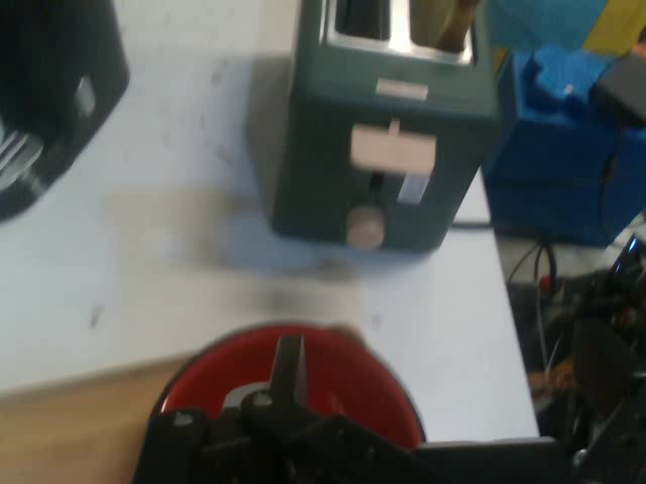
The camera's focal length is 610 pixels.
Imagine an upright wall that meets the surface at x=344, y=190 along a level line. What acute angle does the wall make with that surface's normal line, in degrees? 90 deg
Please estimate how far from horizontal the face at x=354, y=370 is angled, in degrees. 66 deg
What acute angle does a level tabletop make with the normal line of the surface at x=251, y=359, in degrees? 36 deg
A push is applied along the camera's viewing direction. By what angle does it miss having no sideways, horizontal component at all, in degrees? 33 deg
